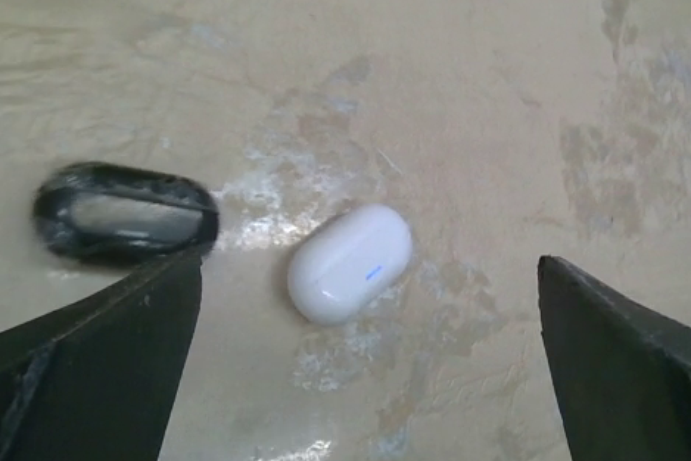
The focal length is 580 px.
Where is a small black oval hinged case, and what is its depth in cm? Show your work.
Location: (99, 212)
Endpoints: (117, 266), (134, 167)
Size in the image = sqrt((134 - 117)**2 + (266 - 167)**2) = 100 px
True size ~ 3.8 cm
Depth = focal length * true size / size in the image = 580 * 3.8 / 100 = 22.0 cm
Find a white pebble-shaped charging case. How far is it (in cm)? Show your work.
Location: (361, 252)
Endpoints: (297, 306), (401, 217)
Size in the image = sqrt((401 - 297)**2 + (306 - 217)**2) = 137 px
True size ~ 6.6 cm
Depth = focal length * true size / size in the image = 580 * 6.6 / 137 = 27.9 cm
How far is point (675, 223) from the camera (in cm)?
43.3
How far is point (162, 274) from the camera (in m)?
0.123
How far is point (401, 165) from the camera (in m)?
0.314
